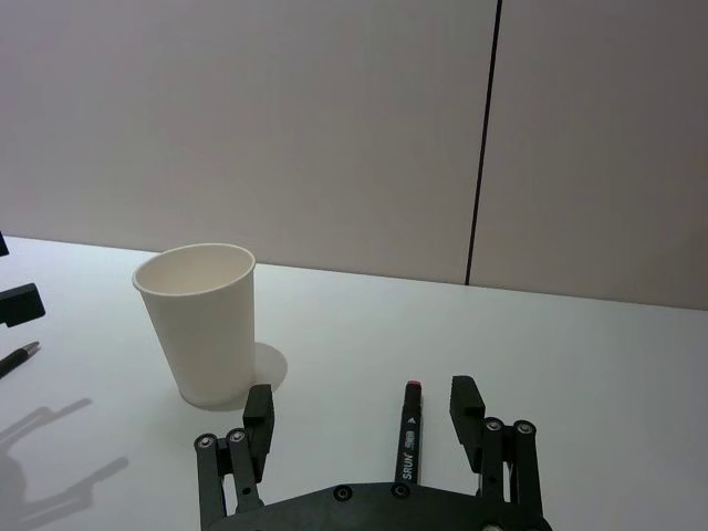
point (x=630, y=214) observed depth = 43cm.
the pen located at (x=409, y=435) depth (from camera) = 30cm.
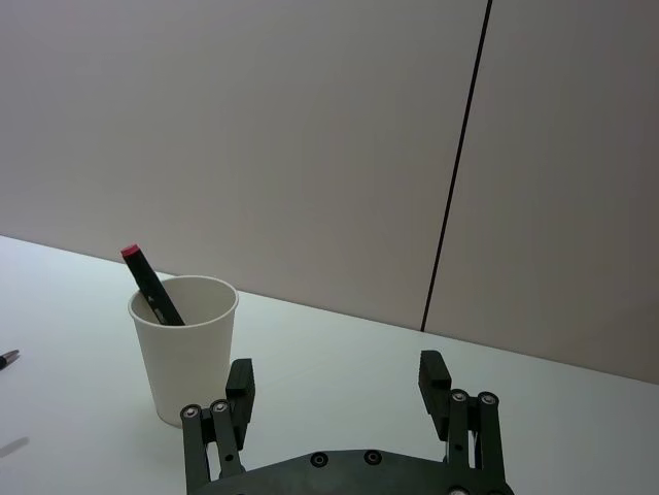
the cup located at (x=186, y=352) observed depth = 31cm.
point (x=233, y=235) depth (from camera) = 56cm.
